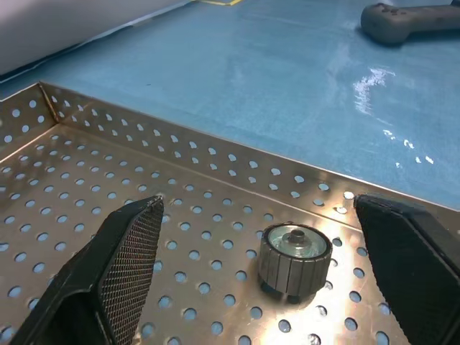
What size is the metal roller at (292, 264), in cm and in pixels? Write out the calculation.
True span: about 3.8 cm
Opposite edges: (286, 293), (301, 224)
Span in pixels = sqrt((301 - 286)^2 + (293 - 224)^2) = 71 px
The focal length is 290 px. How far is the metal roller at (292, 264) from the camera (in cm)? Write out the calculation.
Distance from the camera = focal length * true span / span in pixels = 290 * 3.8 / 71 = 15.5 cm
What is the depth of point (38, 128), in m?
0.256
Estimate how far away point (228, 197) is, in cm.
21.0
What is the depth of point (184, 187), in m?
0.218
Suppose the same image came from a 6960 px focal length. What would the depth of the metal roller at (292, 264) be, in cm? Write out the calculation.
Distance from the camera = focal length * true span / span in pixels = 6960 * 3.8 / 71 = 372.5 cm
